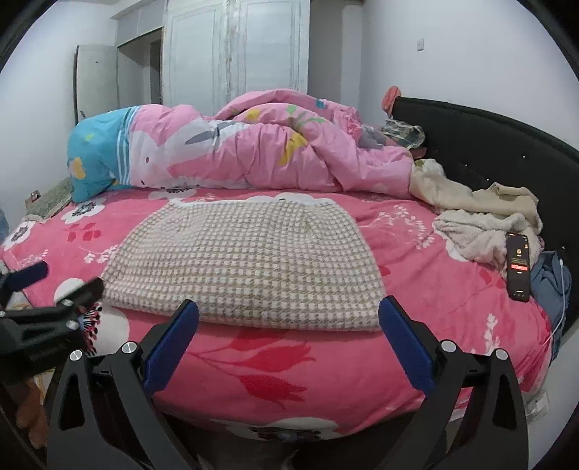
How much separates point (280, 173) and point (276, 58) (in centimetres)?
198.2

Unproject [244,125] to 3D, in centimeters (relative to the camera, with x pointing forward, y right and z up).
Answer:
(63.9, -13.7, 36.4)

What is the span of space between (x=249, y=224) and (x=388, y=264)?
267 millimetres

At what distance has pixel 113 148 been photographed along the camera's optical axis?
57.6cm

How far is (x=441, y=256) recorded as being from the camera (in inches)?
15.84

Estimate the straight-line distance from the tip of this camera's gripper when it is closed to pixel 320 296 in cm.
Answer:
16.4

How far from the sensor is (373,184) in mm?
615

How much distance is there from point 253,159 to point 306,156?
0.156 m

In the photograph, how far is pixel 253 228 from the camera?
0.369 meters

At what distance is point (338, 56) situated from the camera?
2.117 meters

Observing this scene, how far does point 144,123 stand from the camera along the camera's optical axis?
0.575 metres

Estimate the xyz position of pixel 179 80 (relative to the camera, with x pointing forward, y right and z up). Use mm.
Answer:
(1829, -1218, 1803)

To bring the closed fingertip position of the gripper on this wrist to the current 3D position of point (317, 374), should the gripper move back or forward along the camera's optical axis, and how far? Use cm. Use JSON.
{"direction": "forward", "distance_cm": 10.4}

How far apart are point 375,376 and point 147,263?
14.67 inches

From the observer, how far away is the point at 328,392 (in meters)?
0.217

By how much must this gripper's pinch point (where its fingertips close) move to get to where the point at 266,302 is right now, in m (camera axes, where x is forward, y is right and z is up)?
(0.139, -0.027, -0.041)

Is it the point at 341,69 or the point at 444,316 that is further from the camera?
the point at 341,69

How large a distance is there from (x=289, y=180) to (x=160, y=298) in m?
0.496

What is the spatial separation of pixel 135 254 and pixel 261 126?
1.689 feet

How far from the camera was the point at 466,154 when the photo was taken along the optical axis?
665 millimetres

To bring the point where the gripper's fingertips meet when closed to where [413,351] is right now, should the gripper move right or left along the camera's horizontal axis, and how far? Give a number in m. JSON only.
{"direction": "right", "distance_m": 0.053}

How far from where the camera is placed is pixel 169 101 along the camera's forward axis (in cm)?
198.3

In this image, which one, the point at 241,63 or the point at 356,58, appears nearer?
the point at 241,63

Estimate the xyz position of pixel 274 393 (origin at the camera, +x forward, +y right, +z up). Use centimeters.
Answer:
(21.7, -1.5, -18.2)

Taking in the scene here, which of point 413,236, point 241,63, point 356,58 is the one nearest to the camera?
point 413,236

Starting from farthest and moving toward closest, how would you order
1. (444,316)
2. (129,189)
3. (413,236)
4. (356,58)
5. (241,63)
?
(356,58) > (241,63) > (129,189) > (413,236) > (444,316)

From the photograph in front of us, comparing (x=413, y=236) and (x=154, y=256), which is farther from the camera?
(x=413, y=236)
